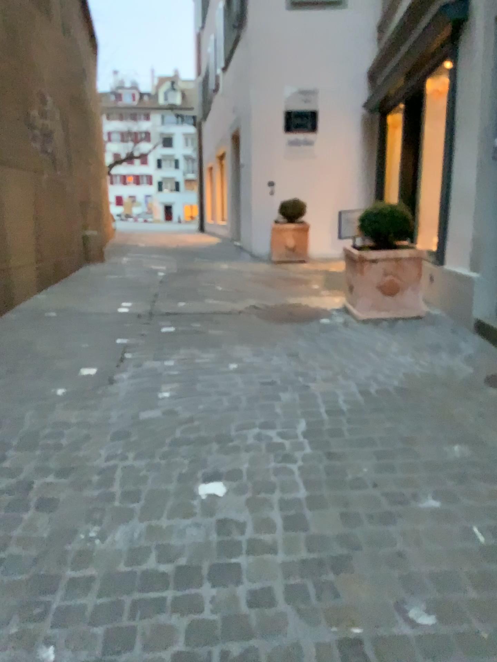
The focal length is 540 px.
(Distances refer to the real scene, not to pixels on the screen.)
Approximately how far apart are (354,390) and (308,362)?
52 centimetres

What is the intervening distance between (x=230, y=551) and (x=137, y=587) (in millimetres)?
315

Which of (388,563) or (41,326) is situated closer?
(388,563)

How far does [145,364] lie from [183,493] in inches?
59.5

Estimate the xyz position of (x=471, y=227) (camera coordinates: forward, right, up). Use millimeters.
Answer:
(4223, 1734, 746)

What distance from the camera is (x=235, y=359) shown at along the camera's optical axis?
11.7 ft

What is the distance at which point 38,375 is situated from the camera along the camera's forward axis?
331cm

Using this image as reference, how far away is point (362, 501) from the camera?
6.68ft

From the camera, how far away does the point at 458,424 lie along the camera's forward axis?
8.52 feet

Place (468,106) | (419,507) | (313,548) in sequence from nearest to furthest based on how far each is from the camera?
1. (313,548)
2. (419,507)
3. (468,106)

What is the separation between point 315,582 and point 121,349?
2510 millimetres

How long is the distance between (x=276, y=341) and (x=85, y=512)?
7.11ft

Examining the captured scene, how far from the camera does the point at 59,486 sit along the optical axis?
2.17m

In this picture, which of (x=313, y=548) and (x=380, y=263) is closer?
(x=313, y=548)

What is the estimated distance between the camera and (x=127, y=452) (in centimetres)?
243

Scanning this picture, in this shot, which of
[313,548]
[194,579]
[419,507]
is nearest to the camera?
[194,579]

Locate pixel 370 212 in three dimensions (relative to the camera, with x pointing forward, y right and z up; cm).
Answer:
(456, 103, 94)

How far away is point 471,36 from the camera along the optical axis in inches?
160

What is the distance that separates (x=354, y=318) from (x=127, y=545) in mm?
3053

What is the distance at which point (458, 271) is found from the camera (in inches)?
173

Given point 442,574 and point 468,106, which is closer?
point 442,574

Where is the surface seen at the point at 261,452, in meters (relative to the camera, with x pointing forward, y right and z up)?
(2.40, 0.06, -0.57)

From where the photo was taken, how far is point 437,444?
2422 millimetres
